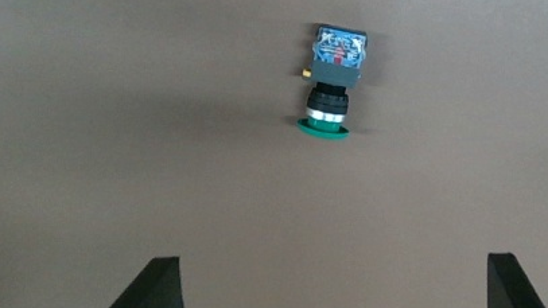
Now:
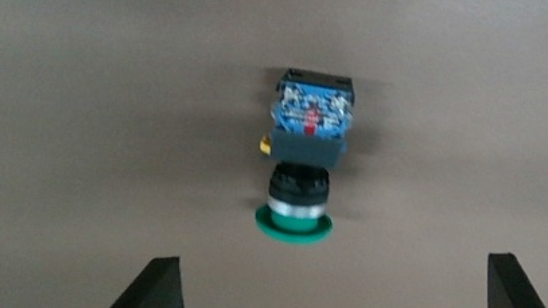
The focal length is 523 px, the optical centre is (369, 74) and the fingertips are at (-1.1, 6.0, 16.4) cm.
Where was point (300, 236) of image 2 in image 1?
[330, 133]
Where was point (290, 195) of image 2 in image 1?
[322, 105]
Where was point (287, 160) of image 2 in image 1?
[321, 81]
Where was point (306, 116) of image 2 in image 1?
[335, 51]
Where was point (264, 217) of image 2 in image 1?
[303, 121]
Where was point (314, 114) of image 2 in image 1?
[341, 49]
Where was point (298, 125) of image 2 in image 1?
[330, 57]
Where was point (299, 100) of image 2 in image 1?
[331, 40]
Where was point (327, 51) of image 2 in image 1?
[348, 13]
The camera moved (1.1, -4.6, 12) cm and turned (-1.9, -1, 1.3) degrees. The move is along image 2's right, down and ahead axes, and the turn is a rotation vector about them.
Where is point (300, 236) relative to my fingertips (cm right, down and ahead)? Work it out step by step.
Same point in image 1: (330, 133)
Lens distortion: small
Without the rotation = (330, 133) rotated by (1.9, 1, -1.3) degrees = (340, 116)
Disparity in y = 116 − 236 = -120 px
Pixels from centre = 116 − 74 = 42 px
Depth = (focal length × move down − pixels from centre × move ahead) ÷ disparity = (523 × (-4.6) − 42 × 12) ÷ (-120) = (-2405.8 − 504) ÷ (-120) = -2909.8 ÷ (-120) = 24.2 cm
Right of the camera = (x − centre x) × depth ÷ focal length = (300 − 369) × 24.2 ÷ 523 = -3.2 cm
Down from the camera = (y − centre y) × depth ÷ focal length = (236 − 74) × 24.2 ÷ 523 = 7.5 cm
From the fingertips = (right, down, depth) − fingertips = (-3.2, 7.5, 24.2) − (-1.1, 6.0, 16.4) = (-2.1, 1.5, 7.8) cm
If I closed now, would that point be between the fingertips? no
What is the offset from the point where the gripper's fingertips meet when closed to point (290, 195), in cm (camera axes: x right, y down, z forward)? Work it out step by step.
Same point in image 1: (322, 105)
Lens distortion: small
Without the rotation = (322, 105) rotated by (1.9, 1, -1.3) degrees = (332, 89)
Disparity in y = 89 − 195 = -106 px
Pixels from centre = 89 − 74 = 15 px
Depth = (focal length × move down − pixels from centre × move ahead) ÷ disparity = (523 × (-4.6) − 15 × 12) ÷ (-106) = (-2405.8 − 180) ÷ (-106) = -2585.8 ÷ (-106) = 24.4 cm
Right of the camera = (x − centre x) × depth ÷ focal length = (290 − 369) × 24.4 ÷ 523 = -3.7 cm
Down from the camera = (y − centre y) × depth ÷ focal length = (195 − 74) × 24.4 ÷ 523 = 5.6 cm
From the fingertips = (right, down, depth) − fingertips = (-3.7, 5.6, 24.4) − (-1.1, 6.0, 16.4) = (-2.6, -0.4, 8.0) cm
If I closed now, would that point be between the fingertips? no
